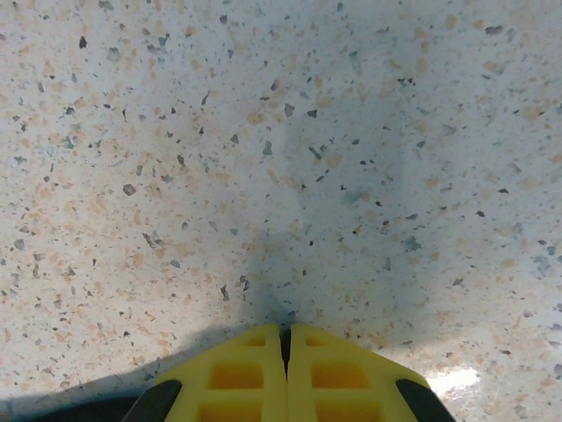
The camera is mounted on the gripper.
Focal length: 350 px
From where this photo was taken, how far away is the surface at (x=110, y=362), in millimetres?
Depth: 108 millimetres.

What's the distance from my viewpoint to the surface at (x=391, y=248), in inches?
Roughly 3.4 inches.

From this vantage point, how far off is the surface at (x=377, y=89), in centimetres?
8.0 centimetres or so.

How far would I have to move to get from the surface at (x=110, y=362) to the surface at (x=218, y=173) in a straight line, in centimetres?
The distance is about 7.1 centimetres.

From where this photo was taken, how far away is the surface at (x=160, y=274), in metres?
Roughly 0.099 metres from the viewpoint.

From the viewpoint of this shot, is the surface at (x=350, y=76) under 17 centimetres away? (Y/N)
Y

